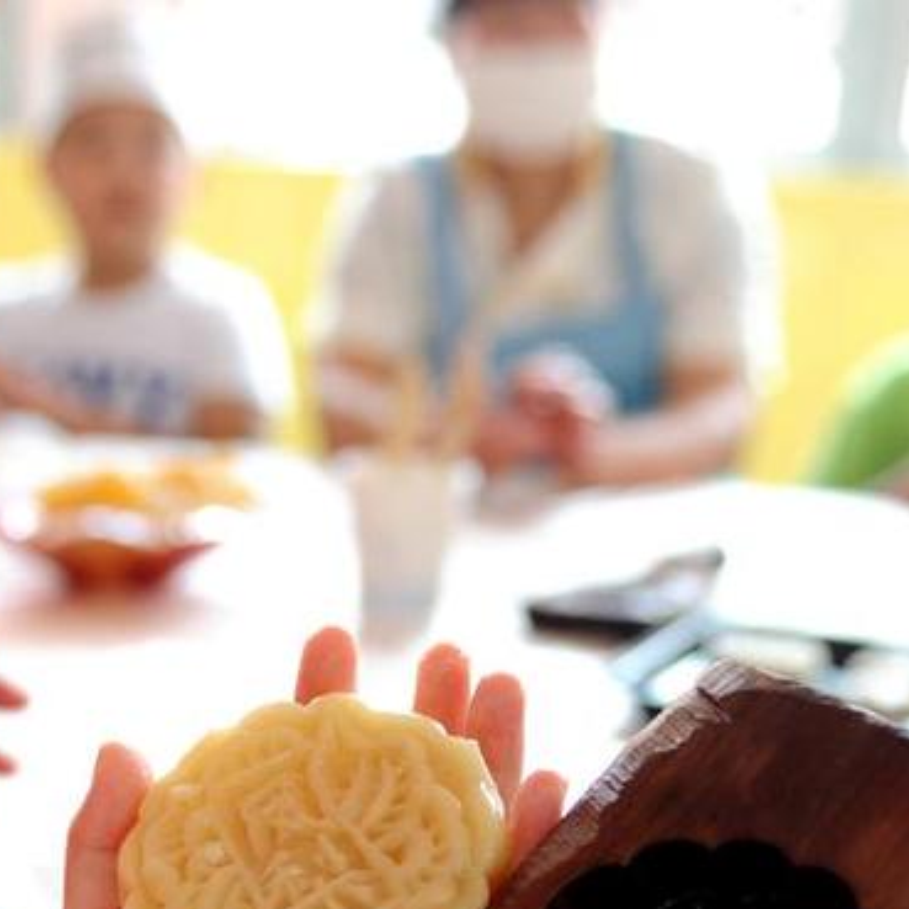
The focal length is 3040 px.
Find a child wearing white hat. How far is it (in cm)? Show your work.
Location: (126, 277)
Opposite edges: (97, 20), (141, 434)
Size in pixels = √((141 - 97)² + (434 - 20)²) = 416 px
True size ≈ 42.8 cm
Depth = focal length × true size / size in pixels = 3040 × 42.8 / 416 = 312.8 cm
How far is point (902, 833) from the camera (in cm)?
101.0
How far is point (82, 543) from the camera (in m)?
1.948
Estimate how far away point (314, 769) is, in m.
1.098
